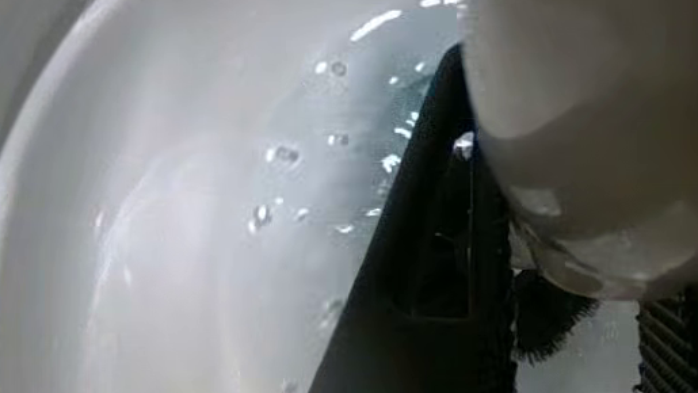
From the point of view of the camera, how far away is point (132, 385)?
0.328 m

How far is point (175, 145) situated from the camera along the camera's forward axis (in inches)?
12.60

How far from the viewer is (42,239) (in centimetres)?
29.1

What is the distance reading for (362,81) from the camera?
0.359 m

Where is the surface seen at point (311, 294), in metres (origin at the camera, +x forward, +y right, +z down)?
(0.366, -0.013, 0.038)

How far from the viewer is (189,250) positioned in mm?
336

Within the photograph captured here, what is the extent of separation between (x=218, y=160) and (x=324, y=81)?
52mm

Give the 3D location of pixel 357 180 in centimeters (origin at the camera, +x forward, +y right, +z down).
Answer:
(37.4, 0.5, -0.7)

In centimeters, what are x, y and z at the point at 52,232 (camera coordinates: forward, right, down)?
(29.3, -9.1, 1.0)

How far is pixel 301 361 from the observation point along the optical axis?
360mm

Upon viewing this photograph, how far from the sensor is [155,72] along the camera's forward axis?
11.79 inches

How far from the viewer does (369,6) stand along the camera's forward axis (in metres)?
0.326

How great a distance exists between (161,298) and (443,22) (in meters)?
0.147

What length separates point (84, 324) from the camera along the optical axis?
0.313m
